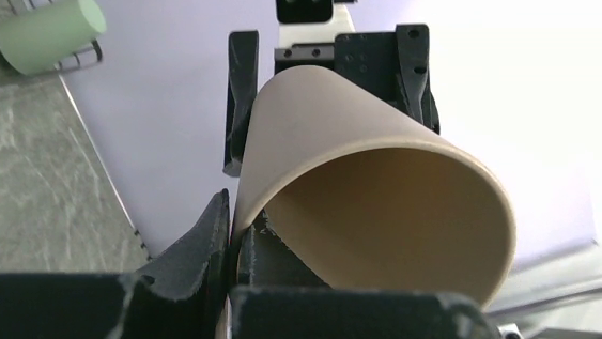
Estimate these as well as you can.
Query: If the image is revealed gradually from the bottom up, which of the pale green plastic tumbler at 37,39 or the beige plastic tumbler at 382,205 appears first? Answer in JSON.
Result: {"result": "the beige plastic tumbler"}
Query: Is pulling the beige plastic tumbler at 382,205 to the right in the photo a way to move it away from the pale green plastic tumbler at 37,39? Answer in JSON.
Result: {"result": "yes"}
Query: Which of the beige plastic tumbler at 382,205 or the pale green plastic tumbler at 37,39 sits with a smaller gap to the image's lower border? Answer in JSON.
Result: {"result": "the beige plastic tumbler"}
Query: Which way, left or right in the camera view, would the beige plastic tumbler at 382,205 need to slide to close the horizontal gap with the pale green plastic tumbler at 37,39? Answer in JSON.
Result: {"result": "left"}
